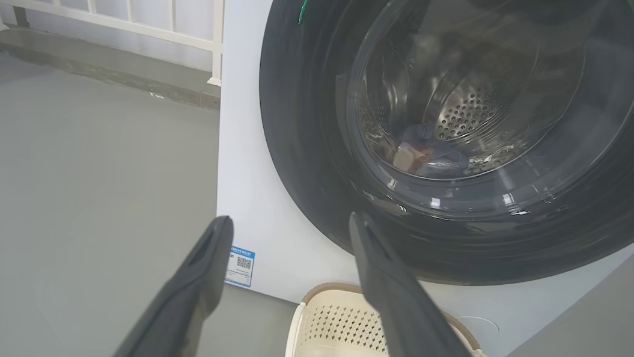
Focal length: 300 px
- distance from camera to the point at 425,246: 39.4 centimeters
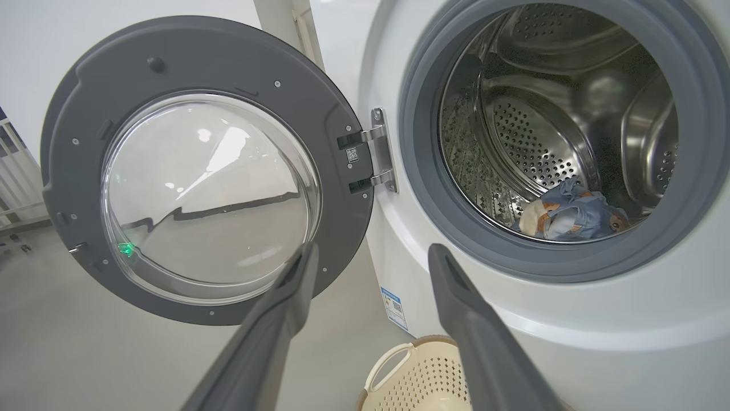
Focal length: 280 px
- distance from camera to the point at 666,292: 24.4 centimeters
